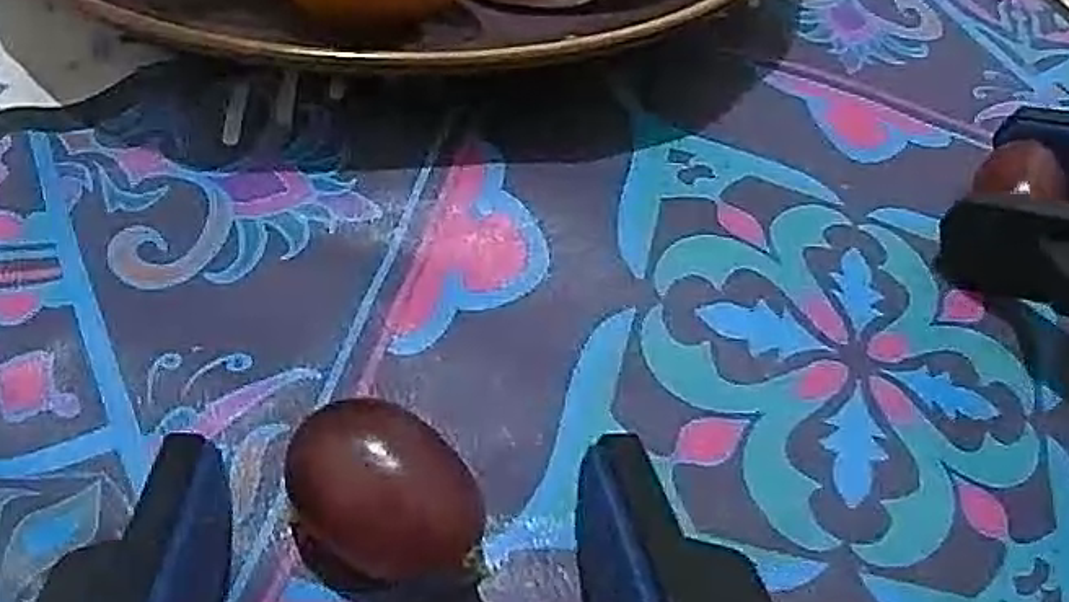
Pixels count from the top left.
Which half of the photo, right or left, would you crop off to keep the part of the patterned cloth at 80,268?
A. left
B. right
B.
To retreat from the patterned cloth at 80,268, should a gripper at the image's centre head left or right in the picture?
A. left
B. right
B.
